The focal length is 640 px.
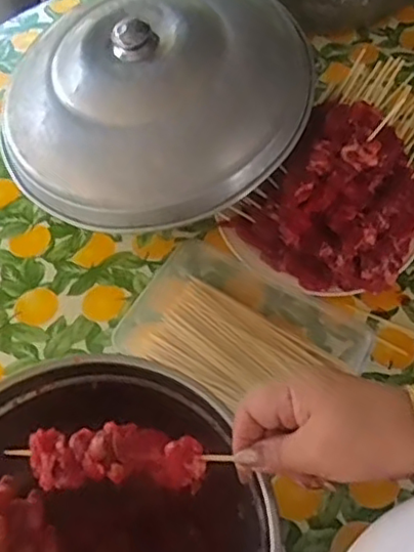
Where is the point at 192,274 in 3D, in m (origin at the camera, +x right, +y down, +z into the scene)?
(-0.017, -0.002, 0.741)

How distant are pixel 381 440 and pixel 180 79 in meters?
0.422

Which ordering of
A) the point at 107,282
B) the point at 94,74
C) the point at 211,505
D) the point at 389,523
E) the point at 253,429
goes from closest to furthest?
1. the point at 389,523
2. the point at 253,429
3. the point at 211,505
4. the point at 94,74
5. the point at 107,282

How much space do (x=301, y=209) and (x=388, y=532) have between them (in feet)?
1.223

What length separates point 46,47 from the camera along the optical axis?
0.744 metres

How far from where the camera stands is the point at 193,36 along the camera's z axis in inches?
26.19

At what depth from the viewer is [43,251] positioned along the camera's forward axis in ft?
2.513

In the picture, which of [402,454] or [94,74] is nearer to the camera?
[402,454]

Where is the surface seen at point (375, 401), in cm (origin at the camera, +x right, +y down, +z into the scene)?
(10.5, 7.8, 40.6)

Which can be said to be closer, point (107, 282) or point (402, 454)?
point (402, 454)

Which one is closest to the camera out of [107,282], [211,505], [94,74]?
[211,505]

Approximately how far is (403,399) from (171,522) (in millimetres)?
268

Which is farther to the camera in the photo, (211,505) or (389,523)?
(211,505)

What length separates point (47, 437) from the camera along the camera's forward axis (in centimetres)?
45.0

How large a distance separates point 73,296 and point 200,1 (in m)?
0.364

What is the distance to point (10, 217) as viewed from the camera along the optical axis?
0.792 meters

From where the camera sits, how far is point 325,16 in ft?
2.661

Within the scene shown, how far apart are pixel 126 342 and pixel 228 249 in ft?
0.538

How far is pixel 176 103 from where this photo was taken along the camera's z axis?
64.8cm

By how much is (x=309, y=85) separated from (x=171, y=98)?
0.164 m

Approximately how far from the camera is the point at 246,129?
66.3 centimetres

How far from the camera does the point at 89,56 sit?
0.670 metres

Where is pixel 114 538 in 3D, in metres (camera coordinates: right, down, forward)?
(-0.077, 0.219, 0.572)
